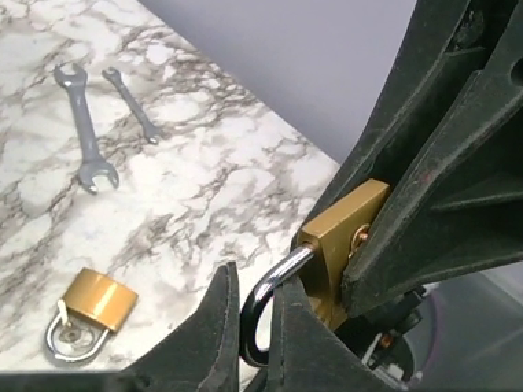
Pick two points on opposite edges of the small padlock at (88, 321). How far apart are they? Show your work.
Real size ≈ 5.7 cm
Opposite edges: (62, 304), (109, 335)
Apparent size = √((109 − 62)² + (335 − 304)²) = 56 px
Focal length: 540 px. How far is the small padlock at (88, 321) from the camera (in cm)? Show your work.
Depth = focal length × real size / apparent size = 540 × 5.7 / 56 = 55.0 cm
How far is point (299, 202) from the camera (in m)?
0.79
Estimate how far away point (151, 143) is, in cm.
73.9
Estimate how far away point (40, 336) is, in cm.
53.0
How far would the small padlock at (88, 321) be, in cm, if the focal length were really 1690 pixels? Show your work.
Depth = focal length × real size / apparent size = 1690 × 5.7 / 56 = 172.0 cm
